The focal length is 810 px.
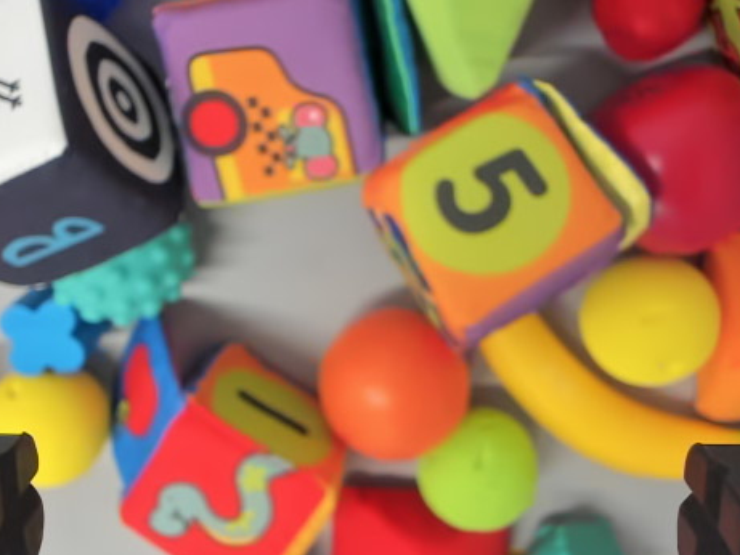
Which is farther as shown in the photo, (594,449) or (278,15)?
(594,449)

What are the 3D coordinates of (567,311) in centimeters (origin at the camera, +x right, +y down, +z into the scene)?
(10.1, 1.8, 41.6)

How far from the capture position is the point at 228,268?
16.28 inches

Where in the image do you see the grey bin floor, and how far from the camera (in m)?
[280, 279], 0.415 m

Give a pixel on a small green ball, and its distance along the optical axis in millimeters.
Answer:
(485, 469), 390 millimeters

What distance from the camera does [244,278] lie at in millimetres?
415

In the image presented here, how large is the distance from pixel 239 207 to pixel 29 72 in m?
0.14

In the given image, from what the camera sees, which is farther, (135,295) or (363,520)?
(363,520)

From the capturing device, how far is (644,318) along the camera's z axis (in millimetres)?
363

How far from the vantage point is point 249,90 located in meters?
0.30

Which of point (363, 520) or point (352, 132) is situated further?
point (363, 520)

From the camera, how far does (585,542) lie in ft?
1.41

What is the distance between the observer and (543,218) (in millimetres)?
307

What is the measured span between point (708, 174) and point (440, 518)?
0.22m

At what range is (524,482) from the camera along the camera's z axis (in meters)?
0.40

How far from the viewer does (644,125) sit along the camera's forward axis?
32.9cm

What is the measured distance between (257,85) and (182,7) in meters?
0.04

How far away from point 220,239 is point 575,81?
189 mm

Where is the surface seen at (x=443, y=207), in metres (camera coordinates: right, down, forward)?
(0.028, -0.027, 0.309)
